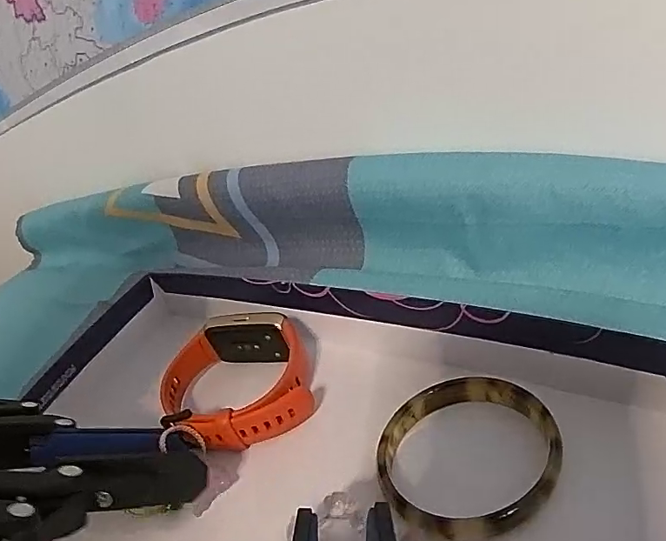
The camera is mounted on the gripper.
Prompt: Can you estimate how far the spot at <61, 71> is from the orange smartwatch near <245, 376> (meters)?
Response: 0.33 m

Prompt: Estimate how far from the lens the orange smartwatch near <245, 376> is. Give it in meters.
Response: 0.24 m

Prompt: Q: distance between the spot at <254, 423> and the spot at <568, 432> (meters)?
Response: 0.11 m

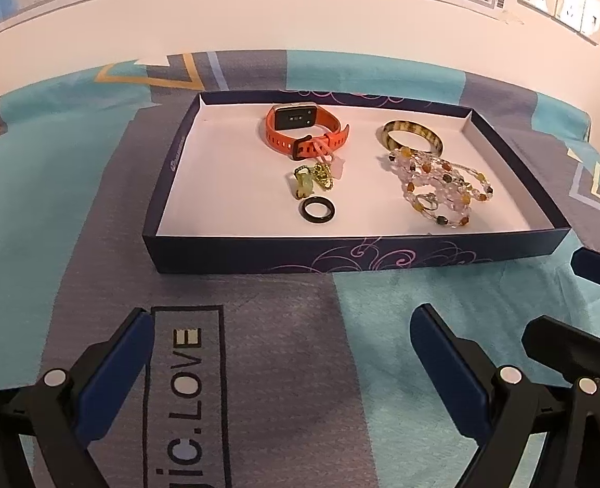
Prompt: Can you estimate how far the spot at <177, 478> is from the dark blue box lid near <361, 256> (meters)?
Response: 0.15 m

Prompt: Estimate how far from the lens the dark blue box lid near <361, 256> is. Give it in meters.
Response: 0.17 m

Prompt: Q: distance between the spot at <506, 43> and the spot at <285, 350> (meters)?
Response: 0.51 m

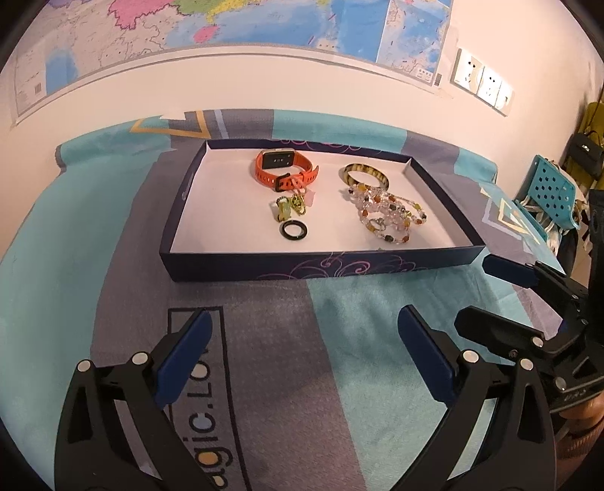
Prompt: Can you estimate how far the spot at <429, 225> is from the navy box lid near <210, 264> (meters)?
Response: 0.24 m

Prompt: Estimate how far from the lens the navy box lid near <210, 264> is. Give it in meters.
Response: 0.14 m

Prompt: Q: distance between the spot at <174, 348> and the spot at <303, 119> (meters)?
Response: 0.36 m

